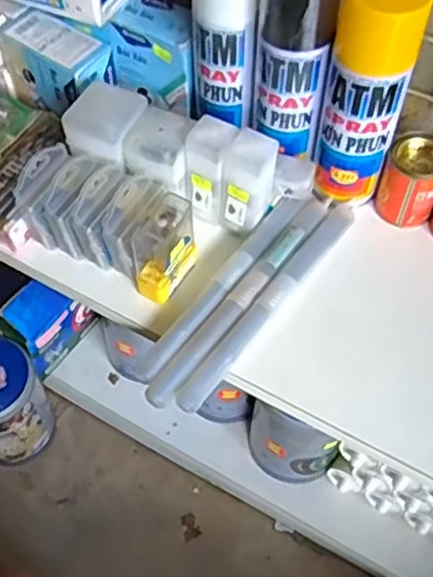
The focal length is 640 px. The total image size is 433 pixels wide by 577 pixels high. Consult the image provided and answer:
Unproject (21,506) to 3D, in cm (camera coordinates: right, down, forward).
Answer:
(-25.9, 28.8, 81.8)

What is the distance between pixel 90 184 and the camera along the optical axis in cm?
57.6

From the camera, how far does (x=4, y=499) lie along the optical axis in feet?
2.70

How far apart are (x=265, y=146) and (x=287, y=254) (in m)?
0.10

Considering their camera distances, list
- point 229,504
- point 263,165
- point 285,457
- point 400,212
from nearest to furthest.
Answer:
point 263,165
point 400,212
point 285,457
point 229,504

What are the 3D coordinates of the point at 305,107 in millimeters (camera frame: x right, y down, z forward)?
(78, -158, 590)

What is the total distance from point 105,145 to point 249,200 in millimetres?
138

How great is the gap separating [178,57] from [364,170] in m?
0.20

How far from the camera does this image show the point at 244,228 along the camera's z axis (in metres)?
0.61

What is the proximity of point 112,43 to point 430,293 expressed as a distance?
0.39 meters

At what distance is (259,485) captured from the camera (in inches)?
32.47

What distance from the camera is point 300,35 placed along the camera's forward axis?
0.54m

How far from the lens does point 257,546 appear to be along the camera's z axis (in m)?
0.79

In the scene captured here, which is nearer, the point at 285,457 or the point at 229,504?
the point at 285,457

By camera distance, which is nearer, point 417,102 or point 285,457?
point 417,102

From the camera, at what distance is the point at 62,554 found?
78.6 centimetres

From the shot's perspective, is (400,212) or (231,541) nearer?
(400,212)

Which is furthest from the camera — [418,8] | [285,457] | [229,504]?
[229,504]

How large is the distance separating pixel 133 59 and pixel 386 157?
268mm

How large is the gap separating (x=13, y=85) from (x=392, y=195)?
0.41 m

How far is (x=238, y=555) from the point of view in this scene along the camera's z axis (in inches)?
30.79

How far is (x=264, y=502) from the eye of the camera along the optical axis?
2.701 ft

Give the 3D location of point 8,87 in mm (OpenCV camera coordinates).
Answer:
(-221, -212, 698)
